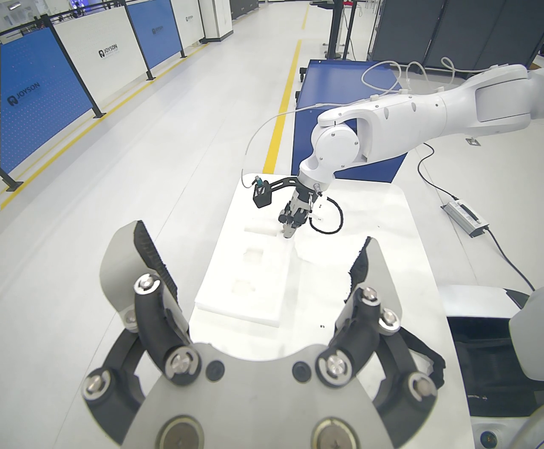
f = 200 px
How far is the spot at pixel [477, 280] from where the picture was taken? [cm] Round it. 110
I want to know how far the spot at pixel [238, 233] is from the camera. [cm] Round it. 59
Is it the spot at pixel [109, 147] or the spot at pixel [467, 157] that's farther from the camera? spot at pixel [109, 147]
What depth would a depth sensor at the camera report for the spot at pixel [267, 92]? [cm] Round it. 280
What's the camera's distance to the spot at pixel [191, 110]? [cm] Round it. 260
Compute the depth of the spot at pixel [158, 106] in camera coordinates. [cm] Round it. 278
Checking: how far is the spot at pixel [267, 92] from the spot at pixel [109, 147]? [cm] Round it. 215
Tell me the distance between the spot at pixel [467, 157] and the spot at pixel [158, 106]. [cm] Round it. 369
